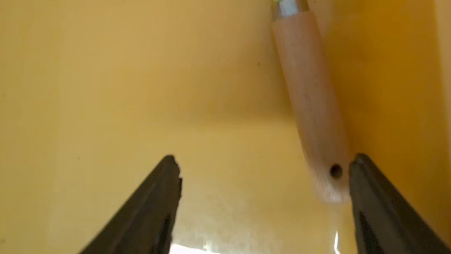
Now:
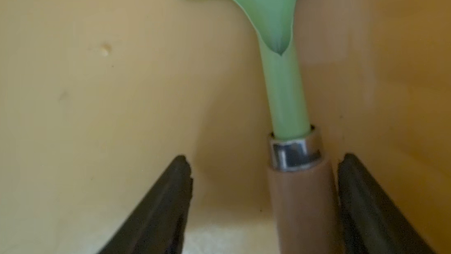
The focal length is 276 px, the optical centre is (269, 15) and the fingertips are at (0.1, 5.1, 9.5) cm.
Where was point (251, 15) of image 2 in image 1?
out of view
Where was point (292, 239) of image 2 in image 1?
[290, 57]
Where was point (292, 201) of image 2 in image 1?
[289, 33]
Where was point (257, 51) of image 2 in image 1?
out of view
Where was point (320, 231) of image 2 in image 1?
[309, 51]
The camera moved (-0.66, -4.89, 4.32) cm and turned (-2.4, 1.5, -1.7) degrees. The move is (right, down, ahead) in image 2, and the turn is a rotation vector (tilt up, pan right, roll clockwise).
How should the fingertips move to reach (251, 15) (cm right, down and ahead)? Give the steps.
Match in image 1: out of view, so can't triangulate
Depth by eye: about 9.9 cm
Right of the camera = (x - centre x) * depth / focal length = (251 - 269) * 9.9 / 276 = -0.6 cm
Down from the camera = (y - centre y) * depth / focal length = (15 - 15) * 9.9 / 276 = 0.0 cm
Offset = (right, down, depth) - fingertips = (-0.6, 0.0, 9.9) - (0.1, 5.1, 9.5) = (-0.7, -5.1, 0.4) cm
Would the fingertips close on that exact spot? no
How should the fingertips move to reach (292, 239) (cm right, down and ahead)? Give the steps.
Match in image 1: (290, 57)
Lens distortion: small
Without the rotation = (290, 57) rotated by (2.4, -1.5, 1.7) degrees = (282, 46)
Shift in y = 46 - 239 = -193 px
Pixels from centre = 46 - 15 = 31 px
Depth = (focal length * move down - pixels from centre * move ahead) / shift = (276 * (-4.89) - 31 * 4.32) / (-193) = (-1349.64 - 133.92) / (-193) = -1483.56 / (-193) = 7.7 cm
Right of the camera: about 0.7 cm
Down from the camera: about 5.8 cm
Offset = (right, down, depth) - fingertips = (0.7, 5.8, 7.7) - (0.1, 5.1, 9.5) = (0.6, 0.7, -1.8) cm
Would the fingertips close on that exact spot? yes
